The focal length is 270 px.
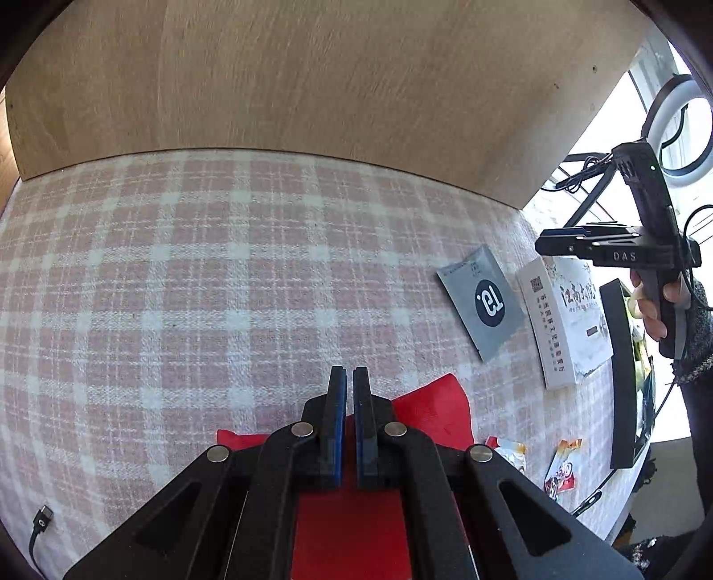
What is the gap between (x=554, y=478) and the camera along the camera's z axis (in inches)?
6.25

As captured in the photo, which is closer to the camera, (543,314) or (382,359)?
(382,359)

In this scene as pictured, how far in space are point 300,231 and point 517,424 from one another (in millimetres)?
196

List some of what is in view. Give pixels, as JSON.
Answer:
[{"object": "black container", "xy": [622, 375]}, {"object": "red pouch", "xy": [435, 413]}]

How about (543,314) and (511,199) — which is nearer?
(543,314)

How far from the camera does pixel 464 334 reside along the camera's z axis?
0.164 meters

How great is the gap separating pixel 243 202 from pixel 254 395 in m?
0.102

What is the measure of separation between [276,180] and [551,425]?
0.284 metres

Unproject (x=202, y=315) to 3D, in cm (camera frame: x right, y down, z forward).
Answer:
(-7.0, 0.6, 11.3)

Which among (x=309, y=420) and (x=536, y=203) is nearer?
(x=309, y=420)

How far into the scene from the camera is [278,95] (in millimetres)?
122

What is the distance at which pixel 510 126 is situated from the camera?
0.158 metres

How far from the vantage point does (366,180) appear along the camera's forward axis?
0.177 m

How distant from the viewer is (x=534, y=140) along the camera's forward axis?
6.67 inches

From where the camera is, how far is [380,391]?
133 millimetres

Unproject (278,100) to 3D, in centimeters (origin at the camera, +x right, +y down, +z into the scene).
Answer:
(-4.4, -11.9, 12.5)

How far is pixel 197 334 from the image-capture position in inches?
4.32

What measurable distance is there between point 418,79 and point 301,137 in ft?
0.280
